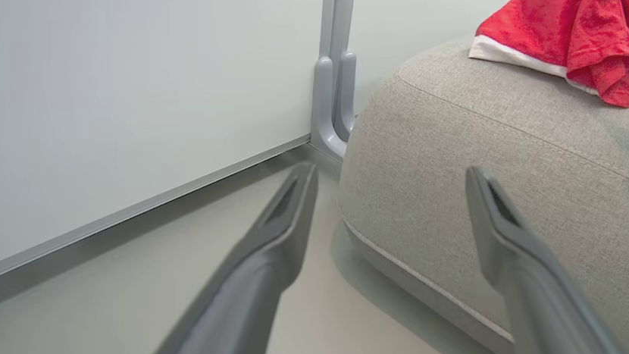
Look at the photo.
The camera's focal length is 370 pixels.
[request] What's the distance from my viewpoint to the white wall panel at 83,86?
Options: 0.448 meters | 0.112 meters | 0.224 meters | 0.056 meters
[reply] 0.448 meters
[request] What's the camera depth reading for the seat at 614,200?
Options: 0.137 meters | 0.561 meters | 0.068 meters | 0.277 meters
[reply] 0.277 meters
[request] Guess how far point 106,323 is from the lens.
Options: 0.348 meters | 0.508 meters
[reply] 0.508 meters
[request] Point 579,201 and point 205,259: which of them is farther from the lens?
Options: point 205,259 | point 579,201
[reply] point 205,259
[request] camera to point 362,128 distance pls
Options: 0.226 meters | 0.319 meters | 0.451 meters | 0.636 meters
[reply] 0.451 meters
